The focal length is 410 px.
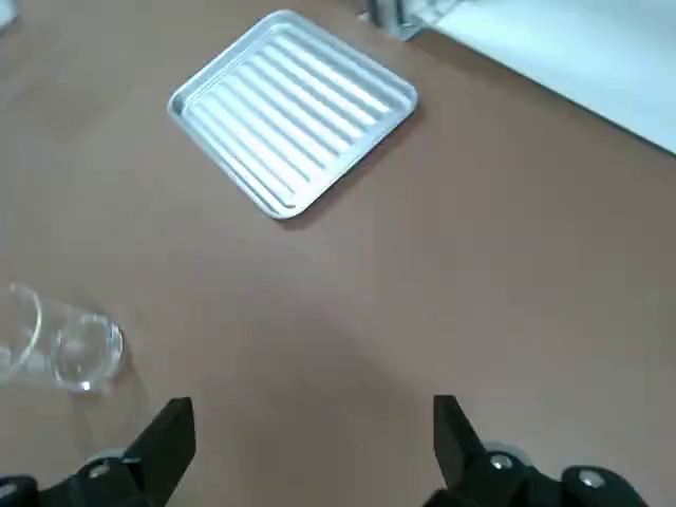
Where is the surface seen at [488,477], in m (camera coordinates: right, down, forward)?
(0.033, 0.050, 0.090)

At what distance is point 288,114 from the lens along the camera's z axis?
0.455m

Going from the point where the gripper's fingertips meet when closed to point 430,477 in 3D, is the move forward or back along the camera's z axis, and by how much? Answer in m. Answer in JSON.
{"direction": "forward", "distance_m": 0.137}

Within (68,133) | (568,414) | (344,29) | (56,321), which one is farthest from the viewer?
(68,133)

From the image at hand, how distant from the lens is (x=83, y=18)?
643 mm

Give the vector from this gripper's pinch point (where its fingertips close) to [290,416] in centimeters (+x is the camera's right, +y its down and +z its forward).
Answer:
(-3.1, 7.7, 17.7)

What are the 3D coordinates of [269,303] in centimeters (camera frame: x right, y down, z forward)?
(-6.4, 4.4, 37.5)

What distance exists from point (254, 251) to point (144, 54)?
378 millimetres

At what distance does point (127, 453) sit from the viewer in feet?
0.352

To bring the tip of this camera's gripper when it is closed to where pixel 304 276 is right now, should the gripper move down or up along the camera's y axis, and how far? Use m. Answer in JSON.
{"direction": "up", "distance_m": 0.035}

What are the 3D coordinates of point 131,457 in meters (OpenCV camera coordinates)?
(-0.054, 0.053, 0.106)

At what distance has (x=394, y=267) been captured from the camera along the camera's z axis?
0.359 meters

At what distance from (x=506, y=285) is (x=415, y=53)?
279 mm

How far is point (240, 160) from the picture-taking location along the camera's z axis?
0.447 metres

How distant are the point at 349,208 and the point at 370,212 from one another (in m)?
0.022

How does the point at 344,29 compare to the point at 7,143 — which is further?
the point at 7,143

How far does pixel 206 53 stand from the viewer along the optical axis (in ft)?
1.758

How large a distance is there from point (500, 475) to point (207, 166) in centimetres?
43.8

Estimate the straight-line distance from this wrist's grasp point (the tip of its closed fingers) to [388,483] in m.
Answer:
0.186

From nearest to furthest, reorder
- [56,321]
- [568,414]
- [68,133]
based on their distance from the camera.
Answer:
[568,414], [56,321], [68,133]

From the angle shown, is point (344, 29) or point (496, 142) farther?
point (344, 29)

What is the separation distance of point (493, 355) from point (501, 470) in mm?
237

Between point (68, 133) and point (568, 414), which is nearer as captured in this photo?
point (568, 414)

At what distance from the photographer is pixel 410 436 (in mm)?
306

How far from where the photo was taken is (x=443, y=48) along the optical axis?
0.442 m

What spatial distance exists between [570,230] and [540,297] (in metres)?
0.064

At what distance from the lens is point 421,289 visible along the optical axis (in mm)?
346
